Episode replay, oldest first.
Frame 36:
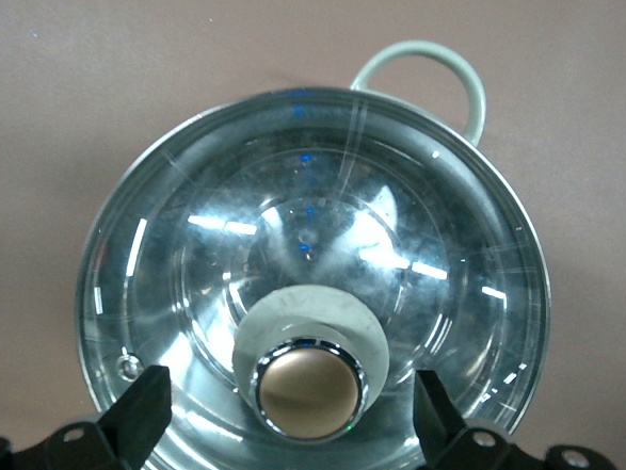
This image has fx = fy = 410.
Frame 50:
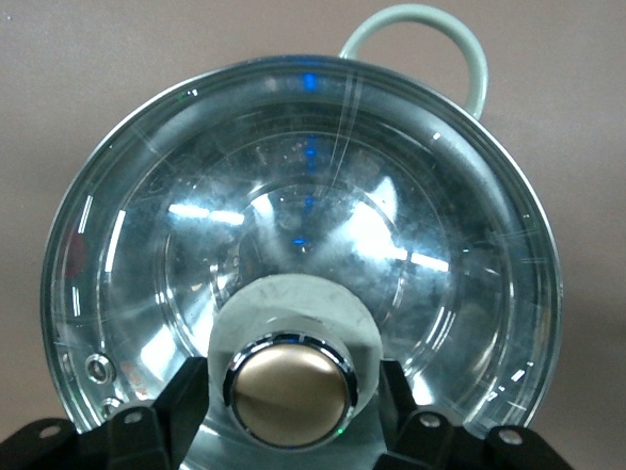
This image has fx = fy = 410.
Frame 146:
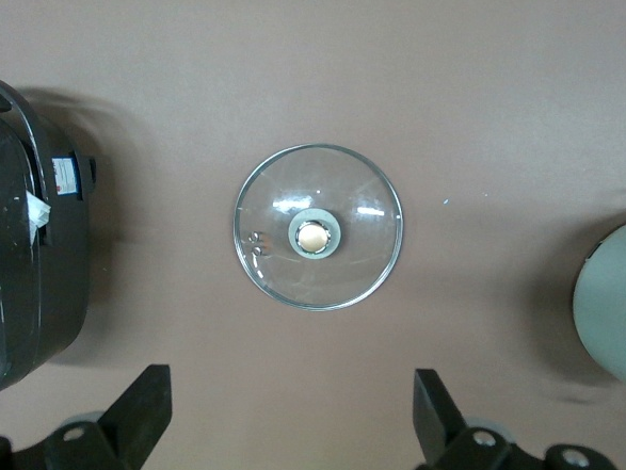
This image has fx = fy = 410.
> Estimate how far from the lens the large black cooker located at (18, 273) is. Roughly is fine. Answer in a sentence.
As far as I can tell, the large black cooker located at (18, 273) is 18 in from the camera.
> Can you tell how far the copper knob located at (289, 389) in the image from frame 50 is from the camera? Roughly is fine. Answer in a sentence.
The depth of the copper knob located at (289, 389) in the image from frame 50 is 5 in.
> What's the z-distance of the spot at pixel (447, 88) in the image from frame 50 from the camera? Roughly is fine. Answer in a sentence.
Along the camera's viewing axis, the spot at pixel (447, 88) in the image from frame 50 is 12 in out.
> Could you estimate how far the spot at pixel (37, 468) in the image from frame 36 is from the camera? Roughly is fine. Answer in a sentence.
The spot at pixel (37, 468) in the image from frame 36 has a depth from the camera of 4 in.
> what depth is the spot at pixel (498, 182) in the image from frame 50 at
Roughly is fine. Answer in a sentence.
The range from the camera to the spot at pixel (498, 182) in the image from frame 50 is 7 in.
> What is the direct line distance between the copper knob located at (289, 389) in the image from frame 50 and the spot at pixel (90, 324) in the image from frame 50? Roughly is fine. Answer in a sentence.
The copper knob located at (289, 389) in the image from frame 50 and the spot at pixel (90, 324) in the image from frame 50 are 5 in apart.
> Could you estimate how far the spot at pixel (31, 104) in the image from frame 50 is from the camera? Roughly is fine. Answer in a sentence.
Looking through the camera, the spot at pixel (31, 104) in the image from frame 50 is about 12 in away.
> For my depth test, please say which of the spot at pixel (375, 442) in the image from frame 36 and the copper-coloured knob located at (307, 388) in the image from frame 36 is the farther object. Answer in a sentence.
Of the spot at pixel (375, 442) in the image from frame 36 and the copper-coloured knob located at (307, 388) in the image from frame 36, the one with the larger depth is the spot at pixel (375, 442) in the image from frame 36.
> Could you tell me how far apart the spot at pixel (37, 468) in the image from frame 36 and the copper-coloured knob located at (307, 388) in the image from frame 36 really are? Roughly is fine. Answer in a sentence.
The real-world distance between the spot at pixel (37, 468) in the image from frame 36 and the copper-coloured knob located at (307, 388) in the image from frame 36 is approximately 3 in.
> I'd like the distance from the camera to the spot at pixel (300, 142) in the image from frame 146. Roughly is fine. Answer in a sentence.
The scene depth at the spot at pixel (300, 142) in the image from frame 146 is 23 in.
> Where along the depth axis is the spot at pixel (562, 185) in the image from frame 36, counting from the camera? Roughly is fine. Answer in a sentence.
Along the camera's viewing axis, the spot at pixel (562, 185) in the image from frame 36 is 13 in out.
